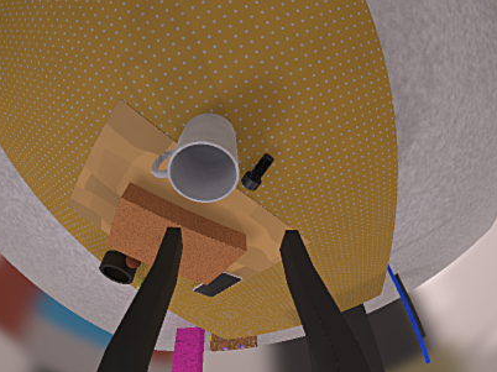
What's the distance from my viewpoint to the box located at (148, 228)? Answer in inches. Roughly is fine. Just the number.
15
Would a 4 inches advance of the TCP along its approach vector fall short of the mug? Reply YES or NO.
YES.
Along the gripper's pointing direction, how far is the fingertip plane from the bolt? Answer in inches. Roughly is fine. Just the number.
8
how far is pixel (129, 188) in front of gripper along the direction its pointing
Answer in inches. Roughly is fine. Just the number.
8
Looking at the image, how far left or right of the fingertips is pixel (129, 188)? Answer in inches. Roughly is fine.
7 left
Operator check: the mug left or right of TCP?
left
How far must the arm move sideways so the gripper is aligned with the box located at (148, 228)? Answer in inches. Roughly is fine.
6 left
